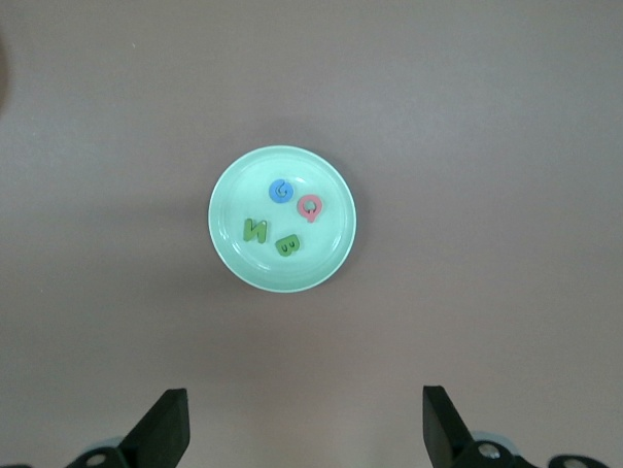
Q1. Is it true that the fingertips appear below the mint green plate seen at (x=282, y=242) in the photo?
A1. Yes.

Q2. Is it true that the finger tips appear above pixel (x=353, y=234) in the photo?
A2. No.

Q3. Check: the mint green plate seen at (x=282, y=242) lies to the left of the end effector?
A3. Yes

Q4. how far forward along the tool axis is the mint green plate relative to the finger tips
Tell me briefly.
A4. Roughly 399 mm ahead of the tips.

